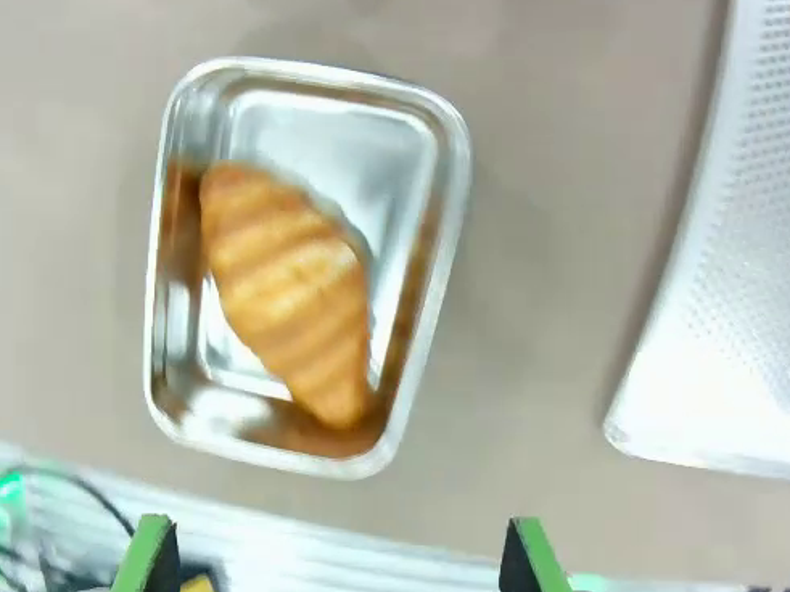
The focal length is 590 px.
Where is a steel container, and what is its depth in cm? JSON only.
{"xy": [454, 132], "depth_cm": 21.0}
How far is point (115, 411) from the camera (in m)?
0.356
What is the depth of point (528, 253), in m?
0.288
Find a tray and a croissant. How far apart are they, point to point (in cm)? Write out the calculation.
Tray: pixel (782, 274), depth ~ 27.1 cm
Croissant: pixel (292, 290), depth ~ 26.2 cm
Gap in the image plane ~ 27.7 cm
Depth gap = 27.1 - 26.2 = 0.9 cm
Straight-line distance = sqrt(gap in the image plane**2 + depth gap**2) = sqrt(27.7**2 + 0.9**2) = 27.7 cm
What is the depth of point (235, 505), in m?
0.378
